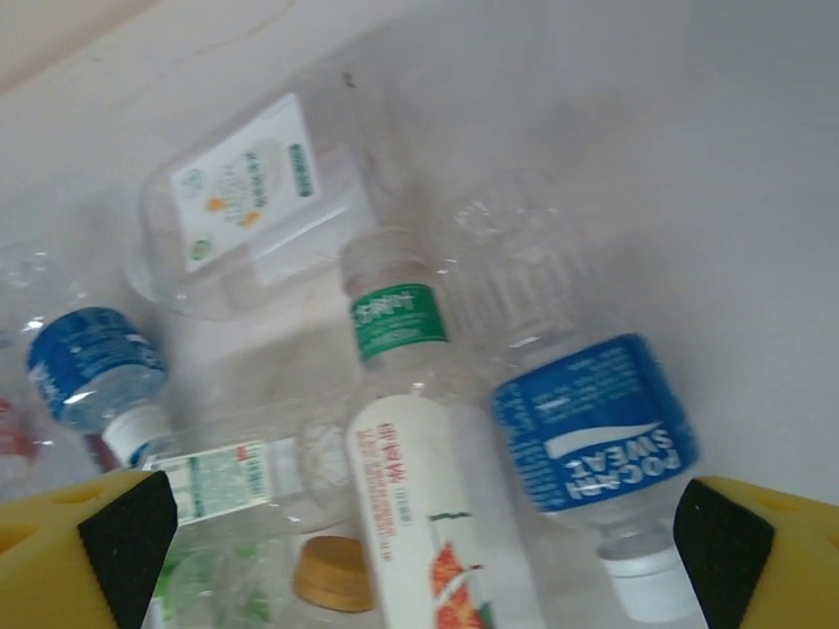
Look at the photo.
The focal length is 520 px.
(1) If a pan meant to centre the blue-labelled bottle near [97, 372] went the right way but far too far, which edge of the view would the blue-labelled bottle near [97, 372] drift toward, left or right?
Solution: right
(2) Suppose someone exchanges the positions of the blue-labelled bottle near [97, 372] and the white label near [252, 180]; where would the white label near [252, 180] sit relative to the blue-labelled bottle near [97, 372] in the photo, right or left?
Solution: left
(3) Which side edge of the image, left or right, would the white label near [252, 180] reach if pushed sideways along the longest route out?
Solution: right
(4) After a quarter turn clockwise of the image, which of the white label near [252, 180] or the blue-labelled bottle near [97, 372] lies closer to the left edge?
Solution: the blue-labelled bottle
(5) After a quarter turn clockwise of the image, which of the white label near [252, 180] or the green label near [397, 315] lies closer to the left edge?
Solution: the green label
